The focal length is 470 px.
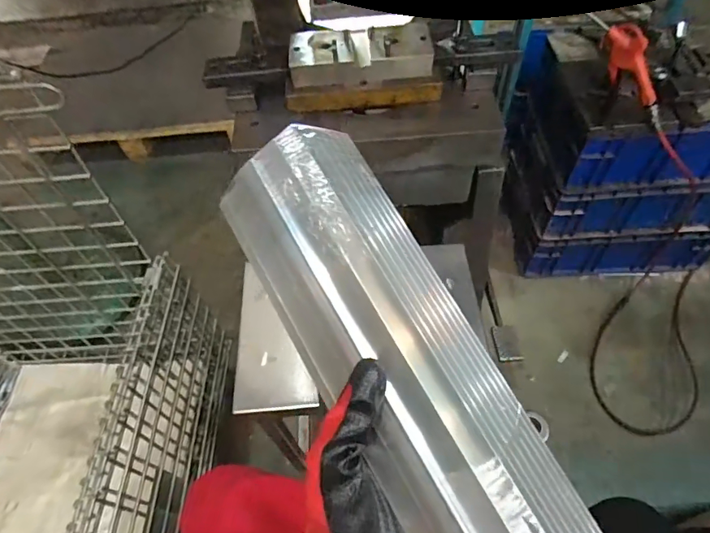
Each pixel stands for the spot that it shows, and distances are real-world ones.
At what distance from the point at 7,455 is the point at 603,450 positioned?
1.251m

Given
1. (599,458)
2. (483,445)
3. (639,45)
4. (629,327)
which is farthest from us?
(629,327)

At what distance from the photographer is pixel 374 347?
0.279m

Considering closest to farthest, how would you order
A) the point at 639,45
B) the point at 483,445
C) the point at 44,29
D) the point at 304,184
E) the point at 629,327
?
1. the point at 483,445
2. the point at 304,184
3. the point at 639,45
4. the point at 629,327
5. the point at 44,29

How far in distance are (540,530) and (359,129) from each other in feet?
1.652

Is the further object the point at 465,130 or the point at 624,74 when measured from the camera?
the point at 624,74

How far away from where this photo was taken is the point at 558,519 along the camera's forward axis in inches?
10.14

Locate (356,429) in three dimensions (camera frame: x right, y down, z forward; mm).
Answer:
(1, 89, 258)

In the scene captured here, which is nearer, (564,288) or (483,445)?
(483,445)

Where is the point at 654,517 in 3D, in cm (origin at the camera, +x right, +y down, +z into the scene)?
(35.7, 29.9, 56.4)

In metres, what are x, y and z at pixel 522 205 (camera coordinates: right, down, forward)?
(0.429, -0.155, 1.211)

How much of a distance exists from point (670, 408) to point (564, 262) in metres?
0.393

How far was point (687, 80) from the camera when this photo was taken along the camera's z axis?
84.4cm

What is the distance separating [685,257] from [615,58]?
68.4 centimetres

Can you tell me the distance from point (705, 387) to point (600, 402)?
0.219 metres

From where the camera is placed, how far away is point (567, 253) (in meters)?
1.160

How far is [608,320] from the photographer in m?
1.172

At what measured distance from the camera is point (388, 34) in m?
0.606

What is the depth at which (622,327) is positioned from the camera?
116.0cm

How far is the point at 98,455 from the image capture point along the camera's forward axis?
60.9cm

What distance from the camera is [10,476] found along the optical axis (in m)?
0.928

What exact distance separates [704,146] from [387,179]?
67.2cm

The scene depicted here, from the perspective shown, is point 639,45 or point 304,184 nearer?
point 304,184
